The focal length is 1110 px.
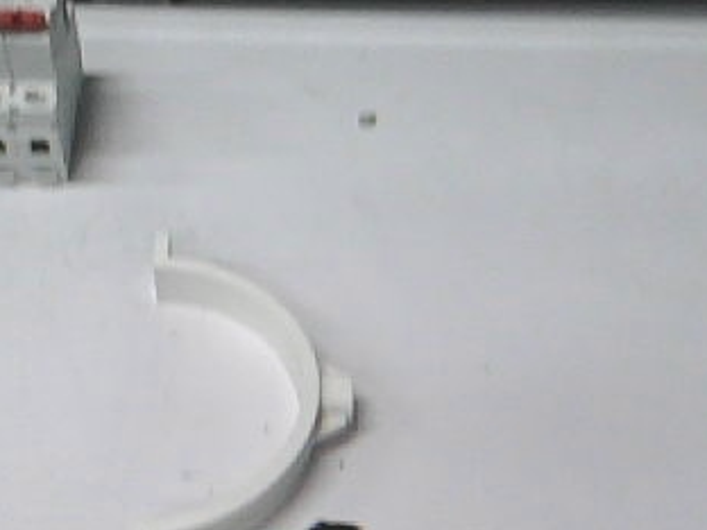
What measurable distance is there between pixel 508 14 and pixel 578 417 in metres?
0.252

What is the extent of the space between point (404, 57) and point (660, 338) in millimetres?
195

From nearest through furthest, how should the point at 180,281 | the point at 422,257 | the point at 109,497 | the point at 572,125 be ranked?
the point at 109,497, the point at 180,281, the point at 422,257, the point at 572,125

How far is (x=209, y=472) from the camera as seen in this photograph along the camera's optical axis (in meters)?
0.378

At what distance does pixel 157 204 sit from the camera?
1.528ft

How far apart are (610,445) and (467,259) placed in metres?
0.098

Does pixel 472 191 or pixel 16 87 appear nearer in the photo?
pixel 16 87

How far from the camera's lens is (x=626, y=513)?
37.8 centimetres

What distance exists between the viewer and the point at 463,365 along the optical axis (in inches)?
16.41

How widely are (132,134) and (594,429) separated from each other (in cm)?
23.7

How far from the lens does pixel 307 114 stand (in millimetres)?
513

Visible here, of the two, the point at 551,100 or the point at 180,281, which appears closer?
the point at 180,281

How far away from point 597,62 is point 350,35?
0.120 meters

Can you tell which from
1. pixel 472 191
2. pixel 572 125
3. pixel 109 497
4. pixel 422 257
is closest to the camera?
pixel 109 497

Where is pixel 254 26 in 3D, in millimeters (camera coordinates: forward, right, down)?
(557, -49, -118)

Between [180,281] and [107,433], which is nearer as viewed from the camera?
[107,433]

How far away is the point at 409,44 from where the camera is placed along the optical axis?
55.4 centimetres

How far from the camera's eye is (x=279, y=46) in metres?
0.548

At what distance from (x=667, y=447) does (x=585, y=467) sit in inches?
1.25

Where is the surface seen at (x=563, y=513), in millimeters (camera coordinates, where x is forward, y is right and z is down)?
(376, 70, 83)

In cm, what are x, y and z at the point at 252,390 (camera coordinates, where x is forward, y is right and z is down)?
(40.3, -3.7, 4.6)

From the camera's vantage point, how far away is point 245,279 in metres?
0.440

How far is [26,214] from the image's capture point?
0.456 meters
